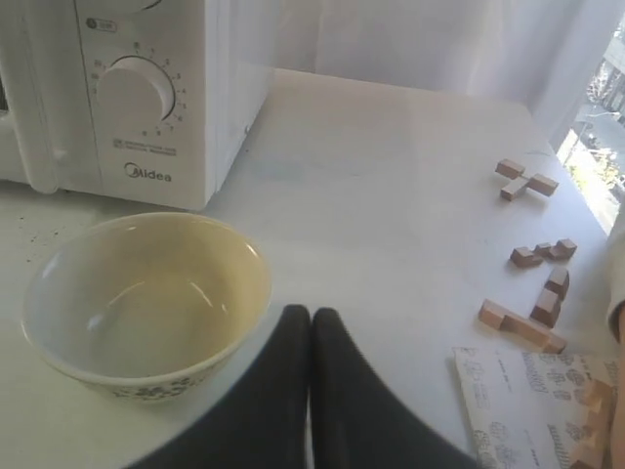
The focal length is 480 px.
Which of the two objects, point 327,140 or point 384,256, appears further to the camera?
point 327,140

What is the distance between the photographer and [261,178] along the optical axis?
1.536 feet

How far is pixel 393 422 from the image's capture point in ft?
0.23

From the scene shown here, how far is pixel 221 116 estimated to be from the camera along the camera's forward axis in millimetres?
384

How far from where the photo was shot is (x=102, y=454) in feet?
0.81

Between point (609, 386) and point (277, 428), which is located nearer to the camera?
point (277, 428)

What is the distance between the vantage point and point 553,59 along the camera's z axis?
711 mm

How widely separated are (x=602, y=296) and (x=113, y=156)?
390 mm

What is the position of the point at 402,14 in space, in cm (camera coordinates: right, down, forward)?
(13.3, -29.0, 70.6)

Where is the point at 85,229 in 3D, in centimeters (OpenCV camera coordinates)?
(-17.8, 1.2, 38.2)

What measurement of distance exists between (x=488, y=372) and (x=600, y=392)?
0.07m

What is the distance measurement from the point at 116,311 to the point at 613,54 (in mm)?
740

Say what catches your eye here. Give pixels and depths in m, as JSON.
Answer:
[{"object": "printed sheet", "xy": [518, 401], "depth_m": 0.290}]

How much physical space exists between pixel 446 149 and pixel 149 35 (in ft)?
1.19

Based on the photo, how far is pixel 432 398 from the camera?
29.1cm

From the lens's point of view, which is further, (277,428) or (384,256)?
(384,256)

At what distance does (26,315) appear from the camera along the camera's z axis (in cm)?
23.4

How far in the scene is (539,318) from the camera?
0.35 m
